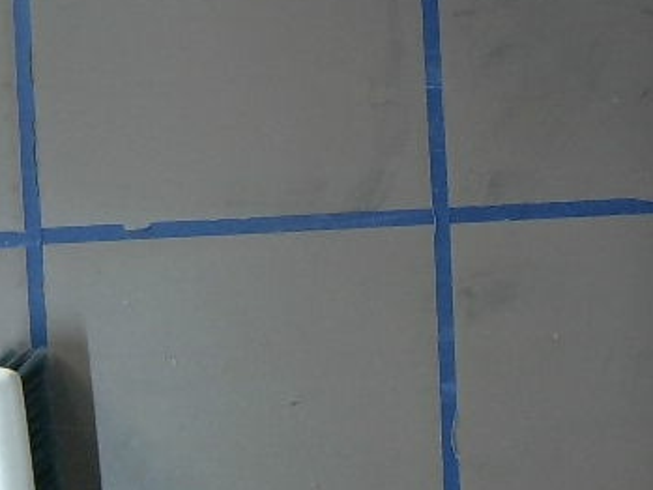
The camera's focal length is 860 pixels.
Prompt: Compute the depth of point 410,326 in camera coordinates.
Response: Around 51.9 centimeters

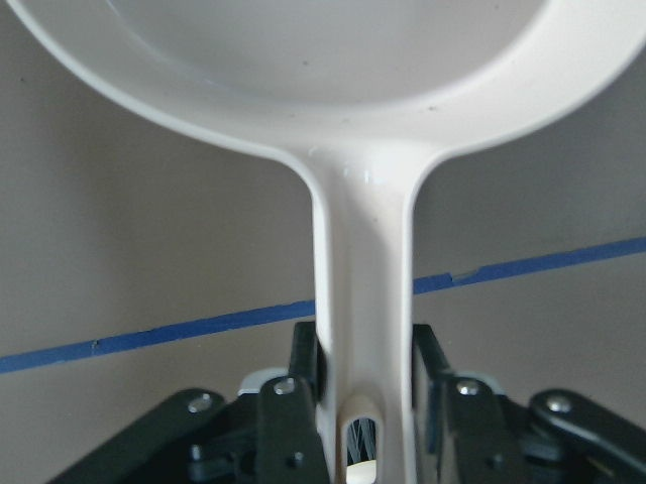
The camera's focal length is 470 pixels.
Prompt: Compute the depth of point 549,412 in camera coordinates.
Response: Around 9.9 centimeters

